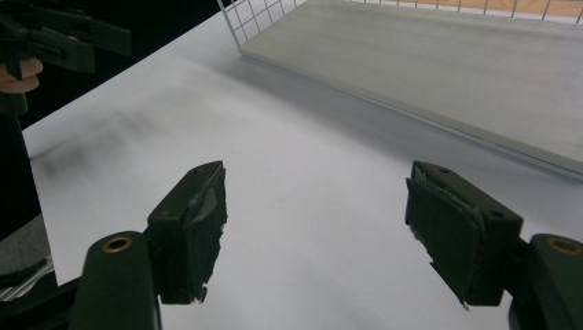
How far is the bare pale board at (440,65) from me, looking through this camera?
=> The bare pale board at (440,65) sits about 11 inches away.
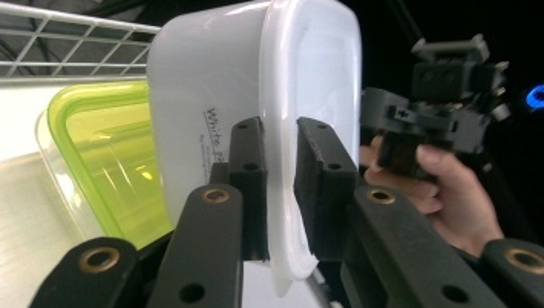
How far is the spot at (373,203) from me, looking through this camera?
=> The spot at (373,203) sits about 3 inches away.
